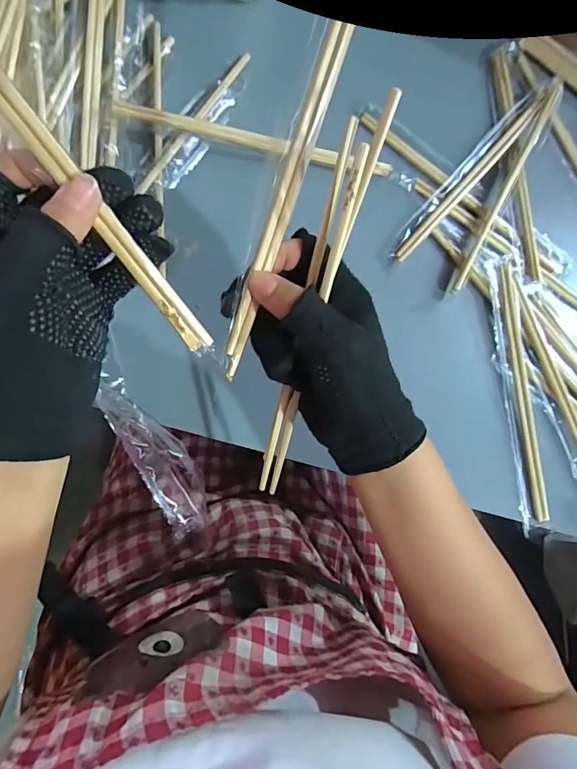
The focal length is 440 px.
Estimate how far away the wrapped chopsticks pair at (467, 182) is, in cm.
41.8
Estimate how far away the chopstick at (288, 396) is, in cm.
27.4
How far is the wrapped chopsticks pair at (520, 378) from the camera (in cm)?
40.9
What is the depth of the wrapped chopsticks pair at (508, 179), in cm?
42.1
